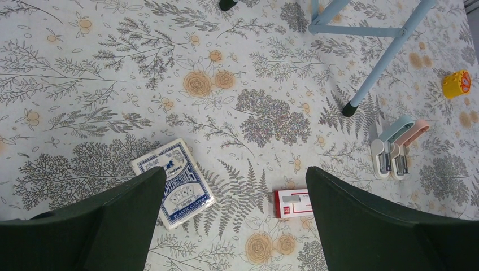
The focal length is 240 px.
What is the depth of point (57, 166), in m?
0.263
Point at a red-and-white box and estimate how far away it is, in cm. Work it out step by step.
Position in the image: (291, 200)
Edge pixels: (292, 189), (294, 216)
Size in pixels = √((294 - 292)² + (216 - 189)²) = 27 px
Physical size ≈ 3.6 cm
Depth = focal length × physical size / size in pixels = 240 × 3.6 / 27 = 32.0 cm
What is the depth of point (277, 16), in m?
0.418
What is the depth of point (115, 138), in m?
0.289
